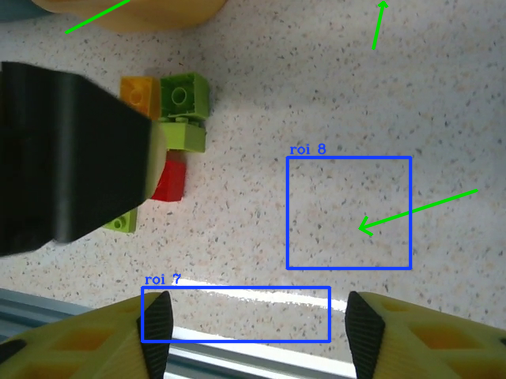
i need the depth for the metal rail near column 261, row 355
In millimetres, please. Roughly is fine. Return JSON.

{"estimate_mm": 241}

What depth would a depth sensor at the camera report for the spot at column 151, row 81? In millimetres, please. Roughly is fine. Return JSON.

{"estimate_mm": 240}

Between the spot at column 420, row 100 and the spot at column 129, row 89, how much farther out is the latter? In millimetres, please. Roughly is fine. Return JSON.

{"estimate_mm": 52}

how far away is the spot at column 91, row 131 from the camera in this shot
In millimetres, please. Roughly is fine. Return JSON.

{"estimate_mm": 107}

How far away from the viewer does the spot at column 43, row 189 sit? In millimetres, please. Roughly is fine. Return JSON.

{"estimate_mm": 104}

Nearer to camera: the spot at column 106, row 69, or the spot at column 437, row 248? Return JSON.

{"estimate": "spot at column 437, row 248"}

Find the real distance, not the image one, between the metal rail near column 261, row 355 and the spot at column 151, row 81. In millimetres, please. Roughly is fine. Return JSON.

{"estimate_mm": 231}

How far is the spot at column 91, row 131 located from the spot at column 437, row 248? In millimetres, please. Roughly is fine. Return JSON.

{"estimate_mm": 205}

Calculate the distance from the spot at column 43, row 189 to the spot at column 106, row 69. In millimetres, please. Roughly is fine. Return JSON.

{"estimate_mm": 221}

